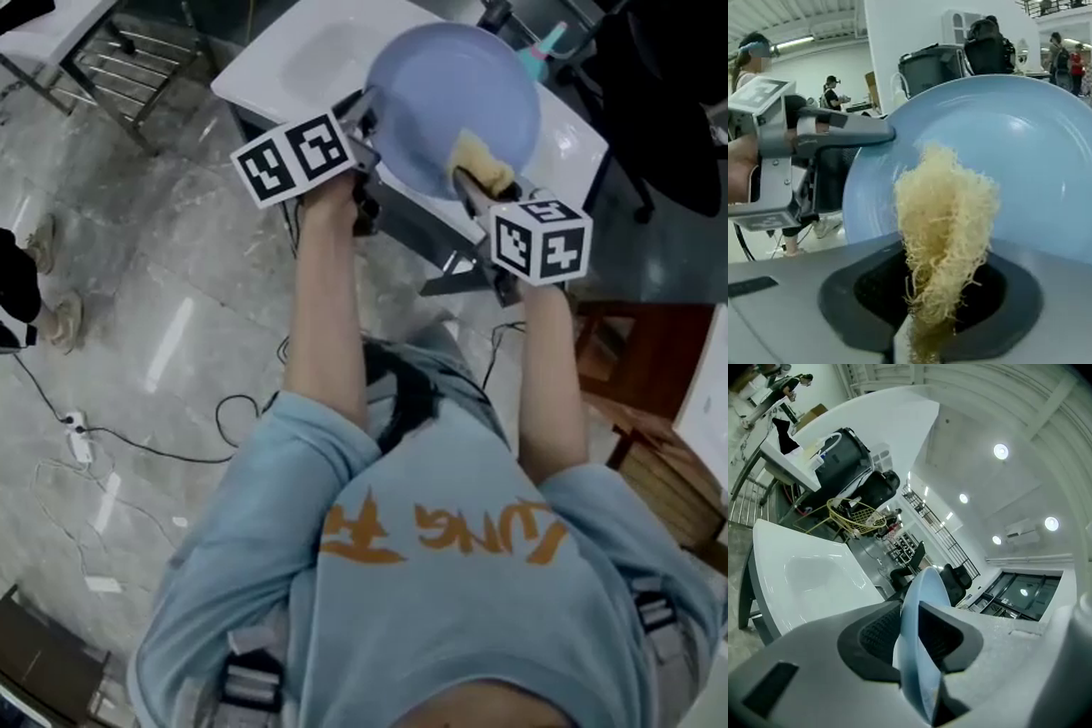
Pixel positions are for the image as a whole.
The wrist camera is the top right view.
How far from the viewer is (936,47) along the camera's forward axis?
1198mm

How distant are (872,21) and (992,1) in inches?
103.81

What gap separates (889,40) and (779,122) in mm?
1943

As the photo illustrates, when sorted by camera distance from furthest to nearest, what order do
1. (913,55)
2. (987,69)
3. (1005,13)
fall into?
(1005,13), (913,55), (987,69)

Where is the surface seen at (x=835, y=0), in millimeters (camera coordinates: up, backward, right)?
(3160, -2041, -1547)

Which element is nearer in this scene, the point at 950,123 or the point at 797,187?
the point at 797,187

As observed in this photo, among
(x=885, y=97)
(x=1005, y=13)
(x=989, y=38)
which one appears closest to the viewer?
(x=989, y=38)

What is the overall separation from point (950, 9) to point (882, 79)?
5.916 feet

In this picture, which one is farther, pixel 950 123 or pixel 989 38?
pixel 989 38

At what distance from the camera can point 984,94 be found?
179mm

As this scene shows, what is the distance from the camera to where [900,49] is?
163.8 centimetres

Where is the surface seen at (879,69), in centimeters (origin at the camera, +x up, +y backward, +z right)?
(113.7, -155.6, -34.4)

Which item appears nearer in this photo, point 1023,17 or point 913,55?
point 913,55

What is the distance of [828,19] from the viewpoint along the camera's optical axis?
2.546m

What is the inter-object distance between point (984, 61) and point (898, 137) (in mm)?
1317

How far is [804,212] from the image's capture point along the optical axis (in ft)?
0.575

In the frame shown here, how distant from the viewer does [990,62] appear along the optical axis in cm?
99.3

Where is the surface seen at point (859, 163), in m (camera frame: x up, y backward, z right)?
(0.020, -0.205, -0.060)

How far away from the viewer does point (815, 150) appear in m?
0.170

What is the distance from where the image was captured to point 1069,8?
1992mm

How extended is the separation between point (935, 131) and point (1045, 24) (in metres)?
6.611

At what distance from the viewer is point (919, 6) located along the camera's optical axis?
65.40 inches

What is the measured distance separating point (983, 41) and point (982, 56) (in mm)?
129
